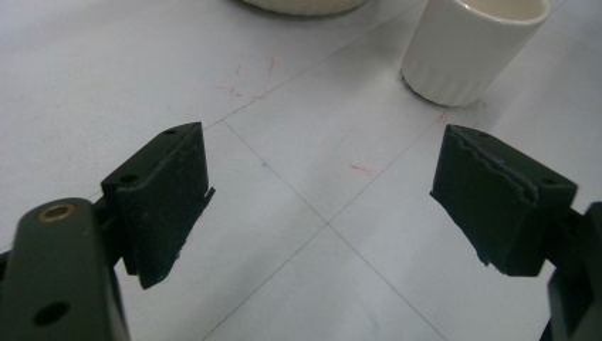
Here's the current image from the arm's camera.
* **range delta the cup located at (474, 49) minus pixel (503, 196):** 10 centimeters
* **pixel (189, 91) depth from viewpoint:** 20 centimeters
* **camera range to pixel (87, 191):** 16 centimeters
